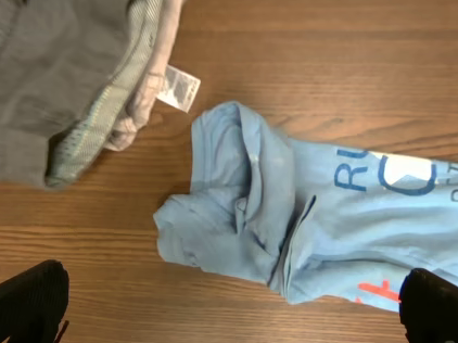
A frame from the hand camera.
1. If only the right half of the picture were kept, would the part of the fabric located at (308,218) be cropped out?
no
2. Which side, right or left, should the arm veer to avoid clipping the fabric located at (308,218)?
left
